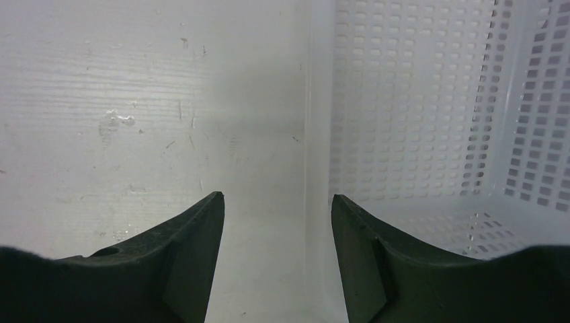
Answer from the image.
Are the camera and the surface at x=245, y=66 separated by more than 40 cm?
No.

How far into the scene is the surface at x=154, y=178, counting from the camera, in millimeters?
245 mm.

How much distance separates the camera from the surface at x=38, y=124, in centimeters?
21.9 cm.

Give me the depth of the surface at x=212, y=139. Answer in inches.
9.7 in.

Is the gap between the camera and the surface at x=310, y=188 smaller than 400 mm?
Yes.

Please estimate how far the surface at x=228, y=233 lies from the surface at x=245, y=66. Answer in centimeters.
14.9 cm.

